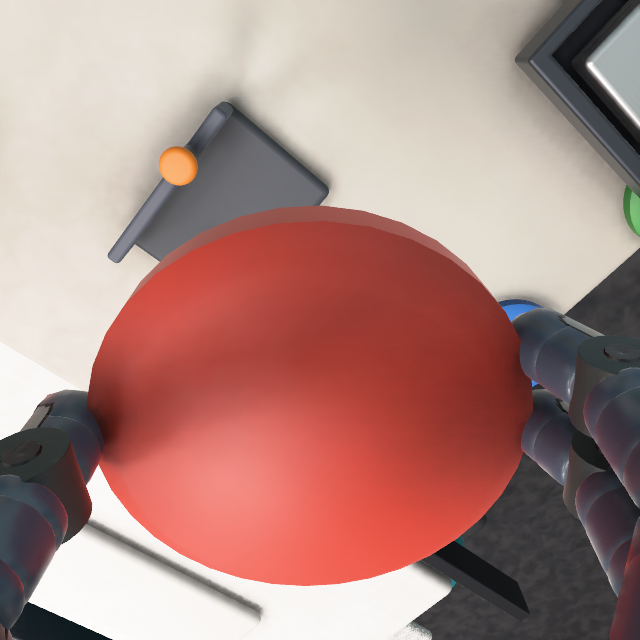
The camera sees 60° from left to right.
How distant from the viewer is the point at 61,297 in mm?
458

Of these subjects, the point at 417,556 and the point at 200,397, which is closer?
the point at 200,397

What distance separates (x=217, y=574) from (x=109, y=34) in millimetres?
962

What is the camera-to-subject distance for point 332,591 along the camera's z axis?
1091 mm

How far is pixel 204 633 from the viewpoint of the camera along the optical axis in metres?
1.092

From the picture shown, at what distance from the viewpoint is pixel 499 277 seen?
464mm

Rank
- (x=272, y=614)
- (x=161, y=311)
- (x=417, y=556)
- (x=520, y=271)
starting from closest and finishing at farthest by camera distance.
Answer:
(x=161, y=311), (x=417, y=556), (x=520, y=271), (x=272, y=614)

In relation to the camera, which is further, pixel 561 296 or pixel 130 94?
pixel 561 296

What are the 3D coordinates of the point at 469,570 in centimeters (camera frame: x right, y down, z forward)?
(28.9, 48.4, 108.0)

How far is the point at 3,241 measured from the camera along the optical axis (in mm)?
436

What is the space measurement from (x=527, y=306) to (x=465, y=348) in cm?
39.3

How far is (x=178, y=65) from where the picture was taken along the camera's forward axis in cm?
38.5

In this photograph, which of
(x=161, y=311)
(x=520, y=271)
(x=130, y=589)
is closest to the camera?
(x=161, y=311)

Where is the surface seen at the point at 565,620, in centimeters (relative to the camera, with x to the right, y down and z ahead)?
(84.0, 102.9, 191.2)

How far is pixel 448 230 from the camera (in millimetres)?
444

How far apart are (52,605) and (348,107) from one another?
1118mm

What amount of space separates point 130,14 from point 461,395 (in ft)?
1.230

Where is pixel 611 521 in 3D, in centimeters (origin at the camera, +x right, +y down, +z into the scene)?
(4.6, 3.2, 8.8)

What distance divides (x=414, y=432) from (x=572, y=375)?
0.031m

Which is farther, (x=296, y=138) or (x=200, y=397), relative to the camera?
(x=296, y=138)

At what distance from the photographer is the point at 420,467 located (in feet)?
0.369

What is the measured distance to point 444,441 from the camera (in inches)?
4.33

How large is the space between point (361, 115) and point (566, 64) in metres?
0.144
